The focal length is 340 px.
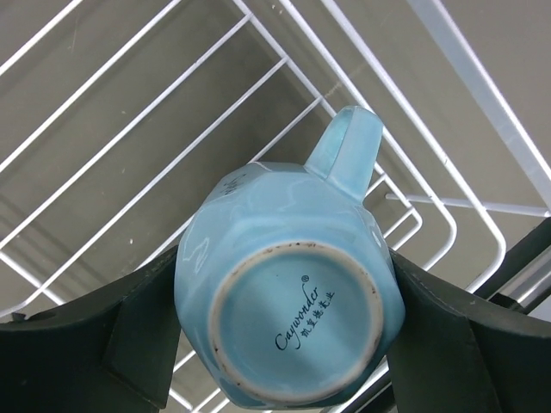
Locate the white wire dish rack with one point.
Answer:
(483, 95)

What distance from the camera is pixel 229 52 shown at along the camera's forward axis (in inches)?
7.83

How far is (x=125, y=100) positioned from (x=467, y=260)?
0.854ft

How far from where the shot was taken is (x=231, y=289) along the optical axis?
0.086 metres

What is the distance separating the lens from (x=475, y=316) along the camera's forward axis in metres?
0.069

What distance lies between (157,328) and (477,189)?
0.234 metres

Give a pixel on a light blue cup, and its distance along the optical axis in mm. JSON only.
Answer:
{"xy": [293, 293], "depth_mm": 89}

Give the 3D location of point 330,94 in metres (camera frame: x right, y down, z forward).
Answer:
(0.032, -0.071, 0.212)

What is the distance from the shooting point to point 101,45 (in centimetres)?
18.8

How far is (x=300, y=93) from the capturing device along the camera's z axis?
0.687 feet

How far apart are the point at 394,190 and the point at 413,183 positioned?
1.7cm

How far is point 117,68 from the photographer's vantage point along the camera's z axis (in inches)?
7.55

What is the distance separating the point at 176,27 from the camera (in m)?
0.192

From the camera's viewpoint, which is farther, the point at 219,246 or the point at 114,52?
the point at 114,52

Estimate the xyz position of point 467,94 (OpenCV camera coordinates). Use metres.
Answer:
(0.127, -0.076, 0.225)

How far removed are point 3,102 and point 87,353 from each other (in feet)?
0.625

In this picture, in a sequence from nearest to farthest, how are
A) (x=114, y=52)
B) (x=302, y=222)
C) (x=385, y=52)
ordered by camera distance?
1. (x=302, y=222)
2. (x=114, y=52)
3. (x=385, y=52)

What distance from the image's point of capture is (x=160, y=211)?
21.2 cm

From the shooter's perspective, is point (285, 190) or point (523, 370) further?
point (285, 190)
